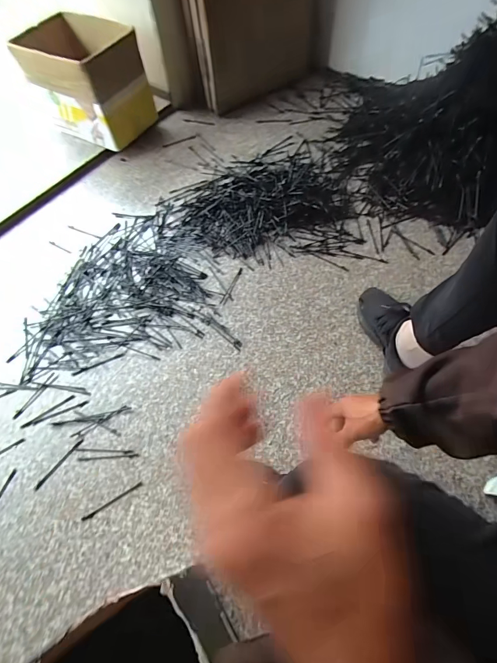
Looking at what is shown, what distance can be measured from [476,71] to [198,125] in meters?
0.76

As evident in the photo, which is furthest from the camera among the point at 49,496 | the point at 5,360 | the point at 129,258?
the point at 129,258

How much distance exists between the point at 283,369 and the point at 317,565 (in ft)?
2.01

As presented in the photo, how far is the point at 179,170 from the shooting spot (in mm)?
1047

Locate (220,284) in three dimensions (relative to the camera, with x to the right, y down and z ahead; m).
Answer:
(-0.068, -0.113, 0.844)

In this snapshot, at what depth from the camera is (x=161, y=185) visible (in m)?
1.03

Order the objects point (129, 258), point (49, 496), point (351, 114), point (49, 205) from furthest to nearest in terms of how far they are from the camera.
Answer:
point (351, 114) → point (49, 205) → point (129, 258) → point (49, 496)

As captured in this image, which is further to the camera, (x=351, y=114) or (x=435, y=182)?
(x=351, y=114)

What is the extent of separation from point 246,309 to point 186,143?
65.4 cm

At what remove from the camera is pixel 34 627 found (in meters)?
0.53

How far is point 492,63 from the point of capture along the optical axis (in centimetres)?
77.8

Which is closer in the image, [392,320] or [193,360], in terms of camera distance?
[392,320]

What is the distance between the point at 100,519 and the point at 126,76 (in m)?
1.09

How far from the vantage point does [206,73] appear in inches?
43.50

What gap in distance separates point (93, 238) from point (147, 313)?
297mm

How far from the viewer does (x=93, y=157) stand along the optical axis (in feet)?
3.56

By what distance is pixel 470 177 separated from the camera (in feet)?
2.95

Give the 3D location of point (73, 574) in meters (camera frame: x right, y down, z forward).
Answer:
(-0.288, 0.399, 0.563)

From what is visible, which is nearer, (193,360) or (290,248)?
(193,360)

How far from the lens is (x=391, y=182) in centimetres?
95.2

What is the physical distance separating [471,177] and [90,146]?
1.10m

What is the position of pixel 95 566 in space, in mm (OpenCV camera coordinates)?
(-253, 390, 568)

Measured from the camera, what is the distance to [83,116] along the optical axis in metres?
1.03
